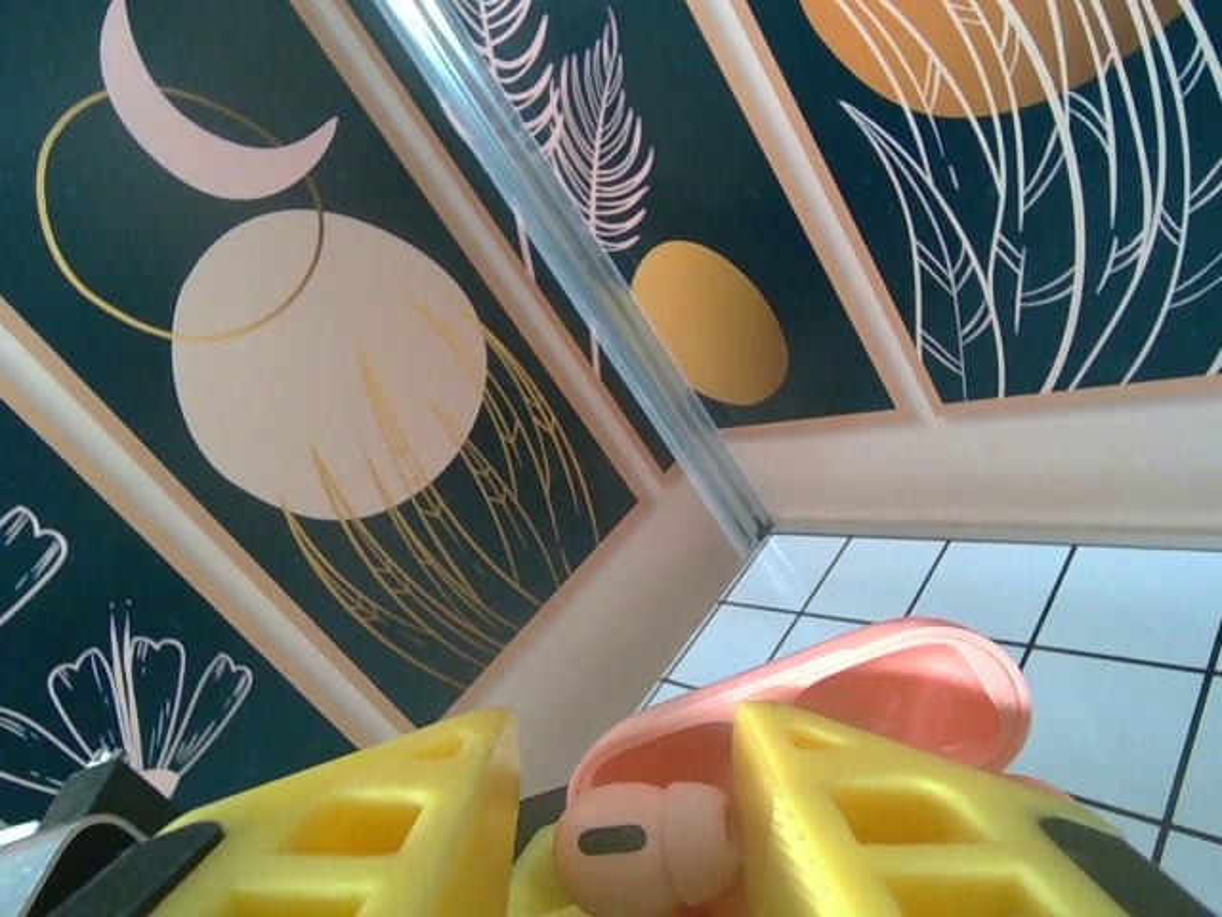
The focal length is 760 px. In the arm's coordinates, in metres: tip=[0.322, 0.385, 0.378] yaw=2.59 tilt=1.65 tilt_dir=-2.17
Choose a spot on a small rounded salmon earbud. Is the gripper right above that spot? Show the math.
Small rounded salmon earbud: at (642, 851)
Where the gripper would land: (655, 779)
Gap right in the picture ~ -0.003 m
Gap up in the picture ~ -0.008 m
Picture right, in the arm's axes = (cos(yaw), sin(yaw)) = (cos(2.59), sin(2.59)) = (-0.852, 0.524)
Picture up, in the arm's axes = (-sin(yaw), cos(yaw)) = (-0.524, -0.852)
Move = gap right * picture right + gap up * picture up = -0.003 * (-0.852, 0.524) + (-0.008) * (-0.524, -0.852) = (0.007, 0.005) m
Goal = tip + move = (0.322, 0.385) + (0.007, 0.005) = (0.329, 0.390) m
Distance to move = sqrt(0.007**2 + 0.005**2) = 0.009 m
Lined up (within 0.02 m)? 0.009 < 0.02, so yes
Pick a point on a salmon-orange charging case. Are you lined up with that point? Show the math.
Salmon-orange charging case: at (923, 682)
Where the gripper would land: (655, 779)
Gap right in the picture ~ 0.035 m
Gap up in the picture ~ 0.005 m
Picture right, in the arm's axes = (cos(yaw), sin(yaw)) = (cos(2.59), sin(2.59)) = (-0.852, 0.524)
Picture up, in the arm's axes = (-sin(yaw), cos(yaw)) = (-0.524, -0.852)
Move = gap right * picture right + gap up * picture up = 0.035 * (-0.852, 0.524) + 0.005 * (-0.524, -0.852) = (-0.032, 0.014) m
Goal = tip + move = (0.322, 0.385) + (-0.032, 0.014) = (0.290, 0.399) m
Distance to move = sqrt((-0.032)**2 + 0.014**2) = 0.035 m
Lined up (within 0.02 m)? 0.035 >= 0.02, so no
